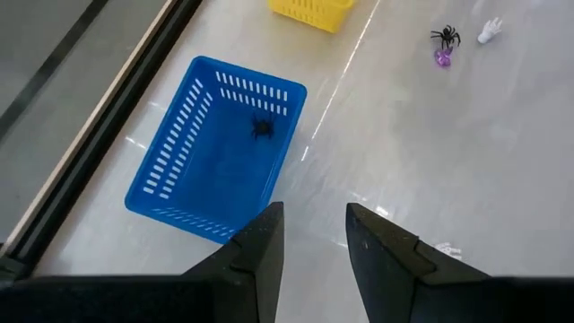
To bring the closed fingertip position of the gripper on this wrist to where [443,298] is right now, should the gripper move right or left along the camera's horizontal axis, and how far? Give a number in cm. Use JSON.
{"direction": "right", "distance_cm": 1.7}

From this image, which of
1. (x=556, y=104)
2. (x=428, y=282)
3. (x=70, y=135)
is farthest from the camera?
(x=70, y=135)

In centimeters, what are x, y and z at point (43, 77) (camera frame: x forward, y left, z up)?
(134.5, 115.1, 40.7)

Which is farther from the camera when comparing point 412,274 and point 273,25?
point 273,25

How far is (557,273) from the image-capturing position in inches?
10.59

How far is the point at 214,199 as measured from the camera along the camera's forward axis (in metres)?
0.292

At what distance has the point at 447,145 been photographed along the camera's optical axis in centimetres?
30.4

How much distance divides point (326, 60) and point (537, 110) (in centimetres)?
23.6

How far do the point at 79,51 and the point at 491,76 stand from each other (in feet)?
5.497

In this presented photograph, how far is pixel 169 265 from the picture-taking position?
28.1 centimetres

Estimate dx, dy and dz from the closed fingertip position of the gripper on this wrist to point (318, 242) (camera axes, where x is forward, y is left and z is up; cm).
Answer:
(17.3, -1.8, -5.7)

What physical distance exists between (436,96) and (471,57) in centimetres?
6.7

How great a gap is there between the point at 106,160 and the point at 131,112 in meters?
0.059

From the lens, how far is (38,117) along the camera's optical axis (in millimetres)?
1286

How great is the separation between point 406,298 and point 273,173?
186 millimetres

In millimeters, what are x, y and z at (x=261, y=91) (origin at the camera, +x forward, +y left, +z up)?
(286, 28, 71)

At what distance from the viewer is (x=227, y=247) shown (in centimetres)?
7.0

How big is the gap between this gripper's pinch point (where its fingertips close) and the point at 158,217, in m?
0.172

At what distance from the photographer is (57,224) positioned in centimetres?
29.0

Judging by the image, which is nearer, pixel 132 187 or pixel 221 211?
pixel 132 187

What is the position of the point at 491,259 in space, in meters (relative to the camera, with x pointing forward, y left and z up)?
(0.274, -0.193, -0.091)

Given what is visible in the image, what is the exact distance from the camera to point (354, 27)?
346 millimetres

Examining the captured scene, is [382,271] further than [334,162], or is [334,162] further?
[334,162]

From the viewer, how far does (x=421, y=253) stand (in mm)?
68

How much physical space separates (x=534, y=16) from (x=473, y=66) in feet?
0.347

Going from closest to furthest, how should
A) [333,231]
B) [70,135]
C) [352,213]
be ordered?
[352,213]
[333,231]
[70,135]

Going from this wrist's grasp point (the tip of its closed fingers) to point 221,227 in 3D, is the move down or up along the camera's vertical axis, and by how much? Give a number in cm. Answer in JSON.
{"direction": "down", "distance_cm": 3.9}
